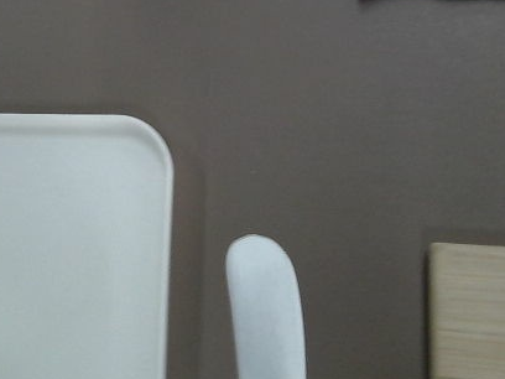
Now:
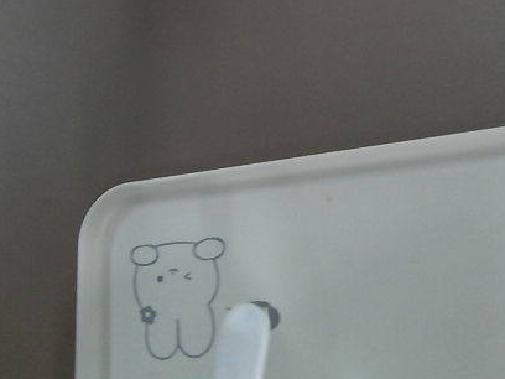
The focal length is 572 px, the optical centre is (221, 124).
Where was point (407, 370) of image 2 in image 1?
out of view
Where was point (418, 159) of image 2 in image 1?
[13, 127]
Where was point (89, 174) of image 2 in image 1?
out of view
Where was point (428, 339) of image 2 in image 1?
out of view
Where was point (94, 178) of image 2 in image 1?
out of view
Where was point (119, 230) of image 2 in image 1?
out of view
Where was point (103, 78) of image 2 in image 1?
out of view
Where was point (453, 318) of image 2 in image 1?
[9, 250]
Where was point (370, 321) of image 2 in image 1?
out of view
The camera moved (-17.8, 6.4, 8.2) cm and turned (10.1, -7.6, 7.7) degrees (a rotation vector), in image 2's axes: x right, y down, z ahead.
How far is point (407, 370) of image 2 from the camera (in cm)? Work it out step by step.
Match in image 1: out of view, so can't triangulate
Depth: about 26.9 cm
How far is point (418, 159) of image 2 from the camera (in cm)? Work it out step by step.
Match in image 1: (13, 127)
Lens distortion: small
Without the rotation = (13, 127) rotated by (-10.1, 7.6, -7.7) degrees = (101, 249)
Parallax in x = 101 - 418 = -317 px
Pixels from centre = 101 - 221 = -120 px
Depth = (focal length * move right - pixels from centre * move ahead) / parallax = (572 * (-17.8) - (-120) * 8.2) / (-317) = (-10181.6 - (-984)) / (-317) = -9197.6 / (-317) = 29.0 cm
